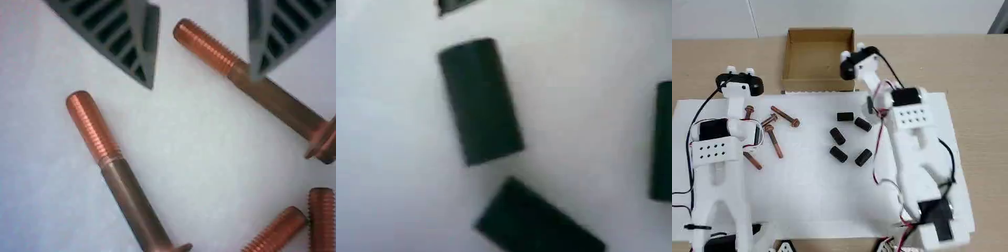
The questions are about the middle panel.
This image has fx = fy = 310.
How wide does the hand have to open to take the sleeves at 481,101?
A. 3.9 centimeters
B. 7.2 centimeters
Answer: A
How long is the sleeves at 481,101?
A. 7.6 centimeters
B. 5.0 centimeters
Answer: A
distance from camera to the sleeves at 481,101?
A. 19.6 centimeters
B. 9.9 centimeters
C. 5.0 centimeters
Answer: A
